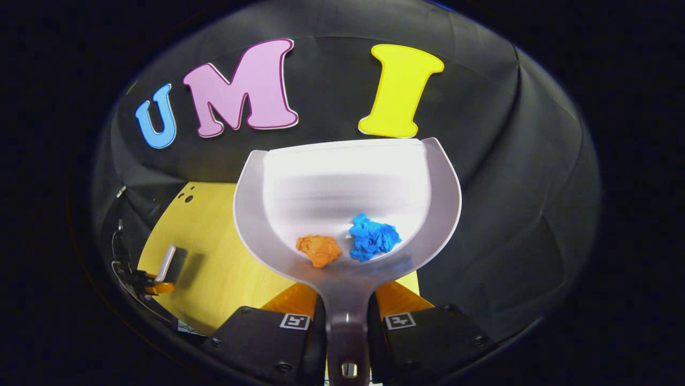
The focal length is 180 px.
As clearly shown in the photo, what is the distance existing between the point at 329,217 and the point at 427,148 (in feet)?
0.440

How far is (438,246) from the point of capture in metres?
0.112

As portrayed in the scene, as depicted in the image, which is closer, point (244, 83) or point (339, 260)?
point (339, 260)

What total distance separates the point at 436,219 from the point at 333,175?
113 mm

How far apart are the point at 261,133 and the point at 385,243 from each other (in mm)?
459

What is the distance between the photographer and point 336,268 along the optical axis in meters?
0.145

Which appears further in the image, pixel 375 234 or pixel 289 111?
pixel 289 111

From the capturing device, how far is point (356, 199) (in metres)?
0.170

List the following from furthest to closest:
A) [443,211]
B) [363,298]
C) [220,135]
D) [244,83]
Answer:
[220,135]
[244,83]
[443,211]
[363,298]

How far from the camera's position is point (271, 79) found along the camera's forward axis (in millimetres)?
276

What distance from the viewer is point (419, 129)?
1.271 ft

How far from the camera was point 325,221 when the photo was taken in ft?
0.551

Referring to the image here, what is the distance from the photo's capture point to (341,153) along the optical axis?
0.580 feet

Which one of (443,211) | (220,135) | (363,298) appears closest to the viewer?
(363,298)

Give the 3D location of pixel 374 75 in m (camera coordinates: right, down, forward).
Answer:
(0.067, -0.299, 0.280)

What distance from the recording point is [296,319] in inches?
2.48

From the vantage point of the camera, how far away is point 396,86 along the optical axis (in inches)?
11.43

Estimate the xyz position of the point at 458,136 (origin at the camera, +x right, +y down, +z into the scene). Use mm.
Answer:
(325, -192, 375)

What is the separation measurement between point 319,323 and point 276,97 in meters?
0.460

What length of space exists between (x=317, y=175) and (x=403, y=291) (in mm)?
146

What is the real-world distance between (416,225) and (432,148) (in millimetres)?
93

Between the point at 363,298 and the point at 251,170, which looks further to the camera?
the point at 251,170

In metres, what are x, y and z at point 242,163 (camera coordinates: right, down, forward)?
(-0.352, -0.134, 0.511)
